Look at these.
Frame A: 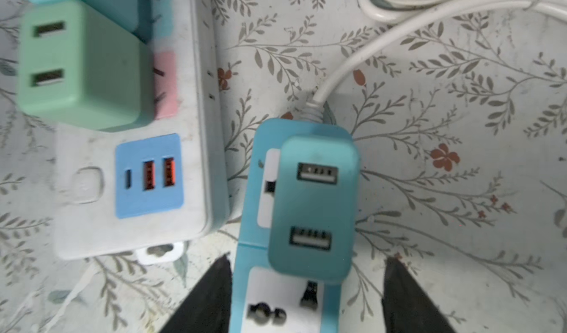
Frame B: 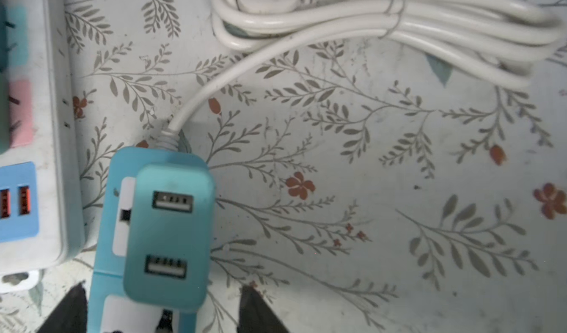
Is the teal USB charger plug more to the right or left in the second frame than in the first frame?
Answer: left
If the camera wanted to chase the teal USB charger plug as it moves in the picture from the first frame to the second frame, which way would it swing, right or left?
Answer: left
